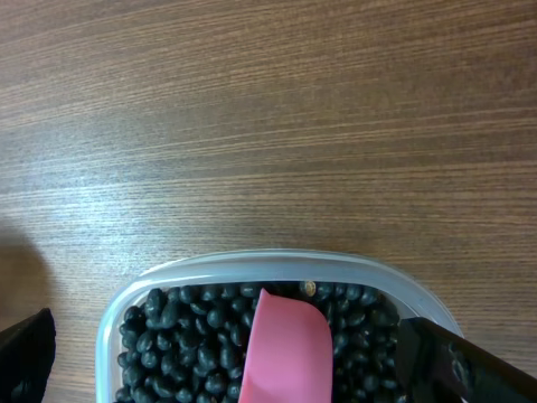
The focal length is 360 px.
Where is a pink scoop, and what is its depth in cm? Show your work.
Position in the image: (288, 362)
Edges: (248, 345), (333, 360)
Apparent span = sqrt((333 - 248)**2 + (360 - 345)**2) = 86 px
Physical span ~ 3.6 cm
Distance = focal length * physical span / apparent span = 360 * 3.6 / 86 = 15.1 cm
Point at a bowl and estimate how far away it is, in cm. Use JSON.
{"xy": [265, 264], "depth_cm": 15.5}
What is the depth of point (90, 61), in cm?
28.5
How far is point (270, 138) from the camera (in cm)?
23.3
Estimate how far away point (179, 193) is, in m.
0.251
